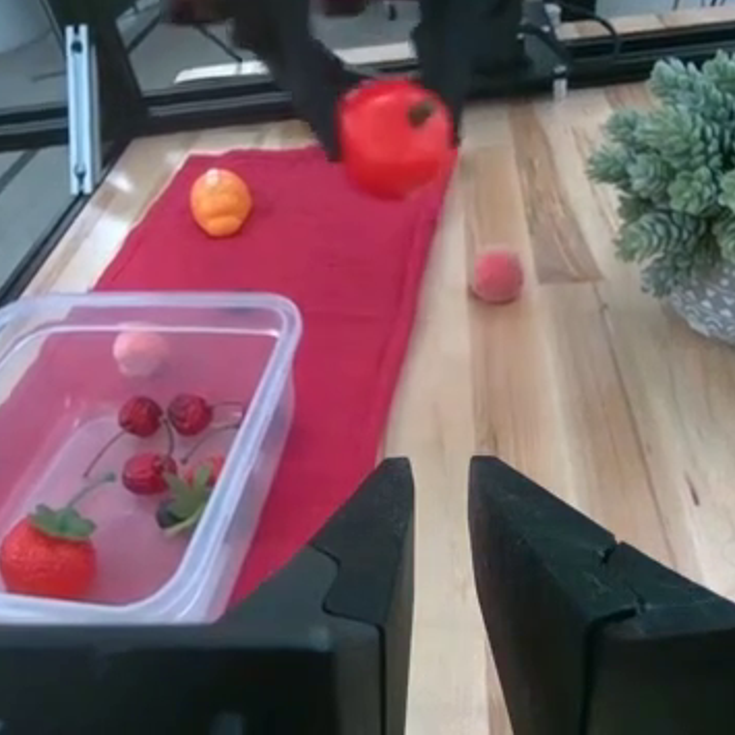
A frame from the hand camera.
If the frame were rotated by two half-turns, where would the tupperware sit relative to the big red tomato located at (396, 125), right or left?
left
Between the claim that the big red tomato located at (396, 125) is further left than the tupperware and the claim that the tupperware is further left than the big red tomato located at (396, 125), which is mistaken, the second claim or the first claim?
the first claim
